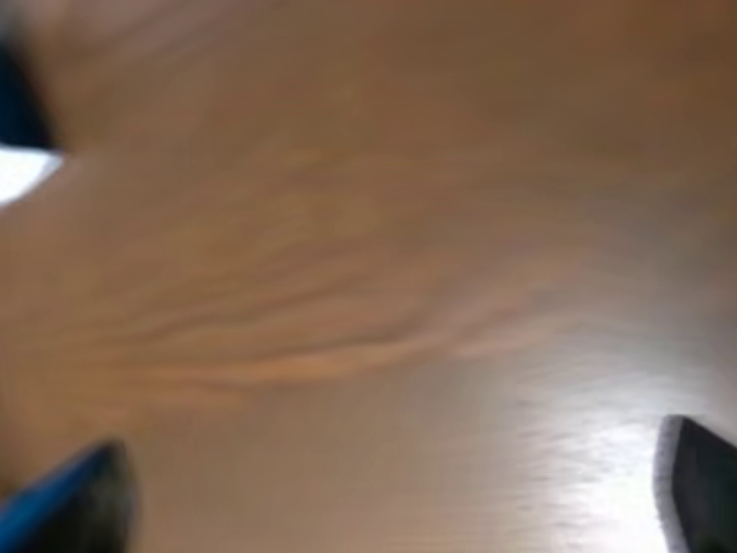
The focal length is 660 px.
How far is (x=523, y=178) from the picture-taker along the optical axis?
27.8cm

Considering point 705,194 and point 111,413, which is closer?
point 705,194

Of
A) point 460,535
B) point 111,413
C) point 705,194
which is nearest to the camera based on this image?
point 705,194

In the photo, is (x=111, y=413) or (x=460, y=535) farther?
(x=111, y=413)

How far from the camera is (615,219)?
0.860 feet

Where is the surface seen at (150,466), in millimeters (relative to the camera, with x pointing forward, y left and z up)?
(488, 157, -137)

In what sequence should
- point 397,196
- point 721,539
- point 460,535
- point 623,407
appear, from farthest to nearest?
point 460,535 → point 397,196 → point 623,407 → point 721,539

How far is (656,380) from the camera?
271mm

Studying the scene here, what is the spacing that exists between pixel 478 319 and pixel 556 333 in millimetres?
37

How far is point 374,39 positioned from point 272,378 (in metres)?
0.202

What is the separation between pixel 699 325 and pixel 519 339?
0.075m

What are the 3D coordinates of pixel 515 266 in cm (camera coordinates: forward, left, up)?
(29.1, -6.5, 0.5)

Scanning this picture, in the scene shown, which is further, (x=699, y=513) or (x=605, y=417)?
(x=605, y=417)

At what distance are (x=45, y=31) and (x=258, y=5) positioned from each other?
0.586 feet

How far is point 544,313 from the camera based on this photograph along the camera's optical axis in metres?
0.290

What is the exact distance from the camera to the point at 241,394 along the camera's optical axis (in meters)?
0.413

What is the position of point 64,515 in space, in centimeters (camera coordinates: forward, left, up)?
(7.4, 3.3, -2.6)

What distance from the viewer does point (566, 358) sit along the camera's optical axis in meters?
0.290

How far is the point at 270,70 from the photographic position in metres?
0.333

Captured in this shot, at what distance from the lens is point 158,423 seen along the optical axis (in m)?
0.467

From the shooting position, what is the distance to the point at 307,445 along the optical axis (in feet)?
1.290

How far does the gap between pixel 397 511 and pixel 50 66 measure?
351 mm

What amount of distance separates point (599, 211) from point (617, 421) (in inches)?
3.62
